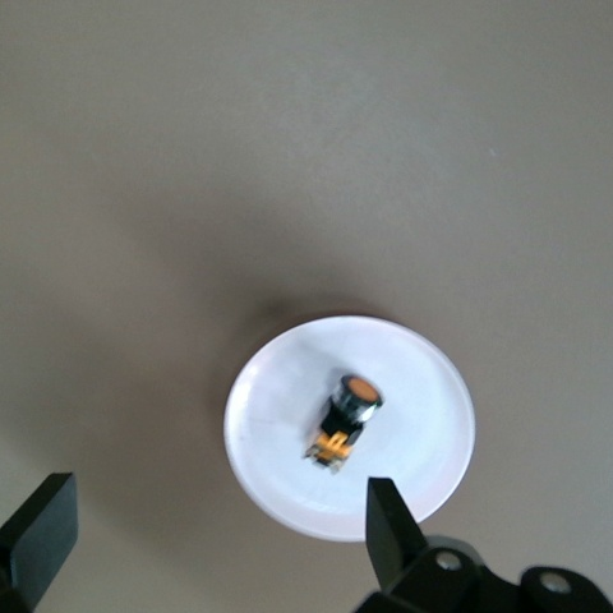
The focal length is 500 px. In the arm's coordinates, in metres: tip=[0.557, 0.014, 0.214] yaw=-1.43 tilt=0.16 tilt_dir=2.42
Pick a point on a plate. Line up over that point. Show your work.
Plate: at (275, 439)
Spot straight below the gripper: (276, 324)
Gap right in the picture ≈ -0.001 m
Gap up in the picture ≈ -0.096 m
Picture right, in the arm's axes = (cos(yaw), sin(yaw)) = (cos(-1.43), sin(-1.43)) = (0.140, -0.990)
Picture up, in the arm's axes = (-sin(yaw), cos(yaw)) = (0.990, 0.140)
Move = gap right * picture right + gap up * picture up = -0.001 * (0.140, -0.990) + (-0.096) * (0.990, 0.140) = (-0.095, -0.012) m
New position = tip + move = (0.557, 0.014) + (-0.095, -0.012) = (0.462, 0.002) m
Length of the move = sqrt((-0.095)^2 + (-0.012)^2) = 0.096 m
Lined up before moving (within 0.02 m)? 0.096 >= 0.02, so no
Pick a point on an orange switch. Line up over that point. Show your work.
Orange switch: at (348, 416)
Spot straight below the gripper: (276, 324)
Gap right in the picture ≈ 0.053 m
Gap up in the picture ≈ -0.057 m
Picture right, in the arm's axes = (cos(yaw), sin(yaw)) = (cos(-1.43), sin(-1.43)) = (0.140, -0.990)
Picture up, in the arm's axes = (-sin(yaw), cos(yaw)) = (0.990, 0.140)
Move = gap right * picture right + gap up * picture up = 0.053 * (0.140, -0.990) + (-0.057) * (0.990, 0.140) = (-0.049, -0.060) m
New position = tip + move = (0.557, 0.014) + (-0.049, -0.060) = (0.508, -0.046) m
Length of the move = sqrt((-0.049)^2 + (-0.060)^2) = 0.077 m
Lined up before moving (within 0.02 m)? 0.077 >= 0.02, so no
